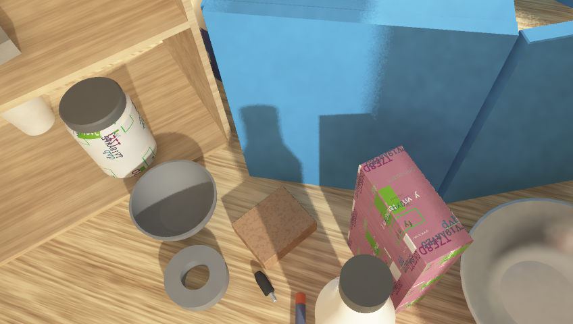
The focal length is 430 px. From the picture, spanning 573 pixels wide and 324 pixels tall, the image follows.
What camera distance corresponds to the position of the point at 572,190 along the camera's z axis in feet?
1.675

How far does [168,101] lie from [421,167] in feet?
1.172

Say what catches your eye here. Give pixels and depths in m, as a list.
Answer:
- bottle (358,294): 0.241 m
- jar (108,126): 0.465 m
- box (404,225): 0.313 m

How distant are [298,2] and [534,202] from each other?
327 millimetres

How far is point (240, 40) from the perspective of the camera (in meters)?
0.345

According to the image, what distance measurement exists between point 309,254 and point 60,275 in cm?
28.8

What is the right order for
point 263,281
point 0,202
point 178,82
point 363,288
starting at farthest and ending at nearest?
1. point 178,82
2. point 0,202
3. point 263,281
4. point 363,288

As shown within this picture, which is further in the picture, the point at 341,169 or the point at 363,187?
the point at 341,169

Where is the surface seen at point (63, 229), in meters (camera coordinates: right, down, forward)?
(-0.269, 0.082, 0.522)

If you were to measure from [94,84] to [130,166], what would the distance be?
0.105m

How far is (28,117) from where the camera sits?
559mm

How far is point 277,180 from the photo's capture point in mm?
543

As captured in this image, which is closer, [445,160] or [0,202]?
[445,160]

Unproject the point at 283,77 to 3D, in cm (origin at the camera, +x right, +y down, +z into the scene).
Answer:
(-0.3, -7.3, 37.4)

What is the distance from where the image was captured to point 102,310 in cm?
47.5

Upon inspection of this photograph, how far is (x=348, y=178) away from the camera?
507mm

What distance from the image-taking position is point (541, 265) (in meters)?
0.465

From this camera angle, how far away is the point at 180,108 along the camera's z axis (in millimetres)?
603
